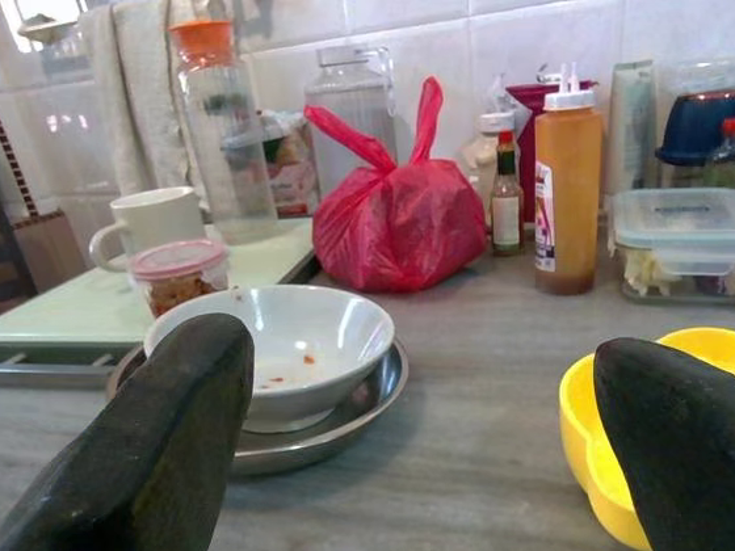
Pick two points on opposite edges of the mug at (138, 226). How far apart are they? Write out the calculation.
Actual size ≈ 11.9 cm
Endpoints: (89, 248), (198, 202)
Size in the image = √((198 - 89)² + (248 - 202)²) = 118 px
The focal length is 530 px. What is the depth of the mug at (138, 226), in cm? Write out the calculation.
Distance from the camera = focal length · actual size / size in the image = 530 · 11.9 / 118 = 53.4 cm
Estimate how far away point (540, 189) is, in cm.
45.0
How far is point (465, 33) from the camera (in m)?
0.705
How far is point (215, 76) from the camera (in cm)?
60.6
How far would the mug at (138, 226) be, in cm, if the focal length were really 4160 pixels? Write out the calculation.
Distance from the camera = focal length · actual size / size in the image = 4160 · 11.9 / 118 = 419.5 cm
